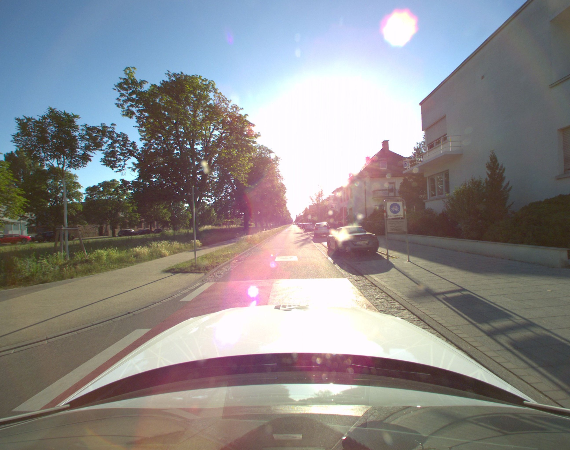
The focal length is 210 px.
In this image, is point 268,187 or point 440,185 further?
point 268,187

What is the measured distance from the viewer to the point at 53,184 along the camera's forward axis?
2821cm

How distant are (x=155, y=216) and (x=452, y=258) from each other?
55431 mm

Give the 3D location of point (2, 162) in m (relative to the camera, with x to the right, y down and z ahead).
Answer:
(-30.38, -6.38, 22.58)

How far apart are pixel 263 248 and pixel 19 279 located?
976 centimetres

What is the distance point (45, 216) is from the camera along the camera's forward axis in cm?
2964

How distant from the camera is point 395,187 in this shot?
3053 centimetres

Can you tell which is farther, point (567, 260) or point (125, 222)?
point (125, 222)

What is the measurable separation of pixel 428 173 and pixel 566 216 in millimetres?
9672

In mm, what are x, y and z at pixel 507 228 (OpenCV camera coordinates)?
(7148, 160, 6986)

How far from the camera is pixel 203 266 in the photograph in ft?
25.8

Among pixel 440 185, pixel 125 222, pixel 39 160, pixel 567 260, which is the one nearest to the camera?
pixel 567 260

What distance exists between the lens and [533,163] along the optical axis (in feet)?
27.3

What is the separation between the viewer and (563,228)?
5925mm

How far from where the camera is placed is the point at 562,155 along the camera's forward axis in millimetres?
7583

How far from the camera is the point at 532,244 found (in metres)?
6.18

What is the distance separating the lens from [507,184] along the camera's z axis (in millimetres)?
9418

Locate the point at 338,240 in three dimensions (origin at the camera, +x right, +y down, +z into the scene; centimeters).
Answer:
(223, 76, 969)

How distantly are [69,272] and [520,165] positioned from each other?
56.3ft

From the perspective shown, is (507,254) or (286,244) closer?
(507,254)

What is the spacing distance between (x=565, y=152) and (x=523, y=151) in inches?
52.1

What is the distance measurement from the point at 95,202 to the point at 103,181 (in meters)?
5.61

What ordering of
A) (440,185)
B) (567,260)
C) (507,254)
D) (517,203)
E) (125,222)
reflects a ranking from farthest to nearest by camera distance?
(125,222) → (440,185) → (517,203) → (507,254) → (567,260)
